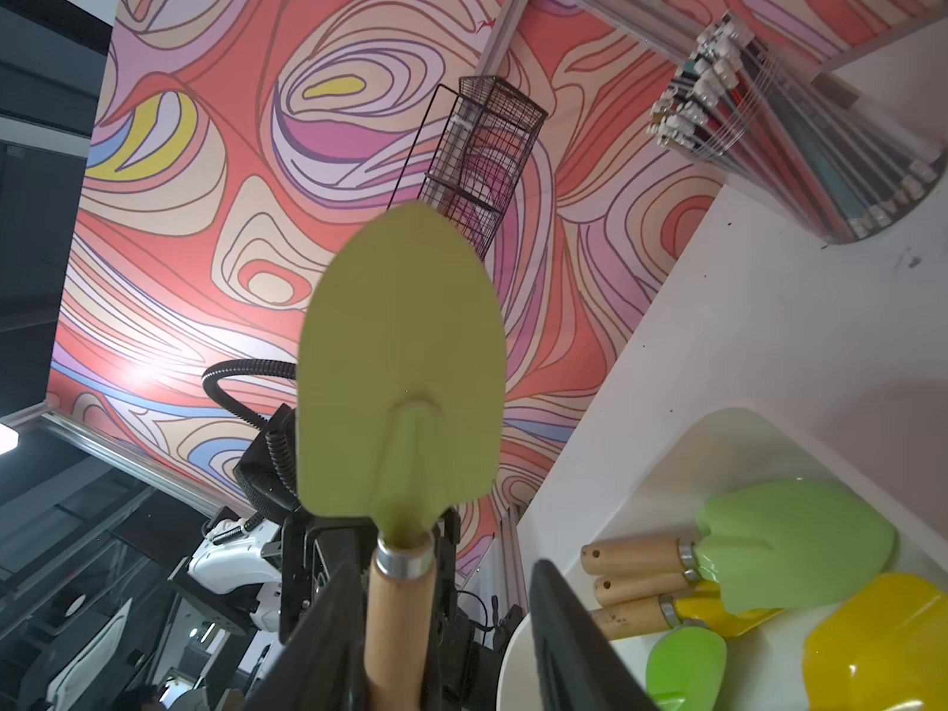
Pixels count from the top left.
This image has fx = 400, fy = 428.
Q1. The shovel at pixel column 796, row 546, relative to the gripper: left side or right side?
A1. right

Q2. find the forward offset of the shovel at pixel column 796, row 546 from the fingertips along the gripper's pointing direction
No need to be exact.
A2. 4 inches

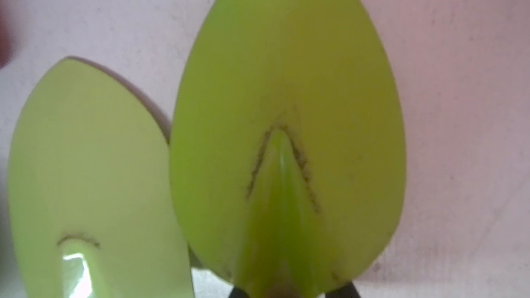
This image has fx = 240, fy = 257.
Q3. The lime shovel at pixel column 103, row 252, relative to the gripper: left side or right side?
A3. left

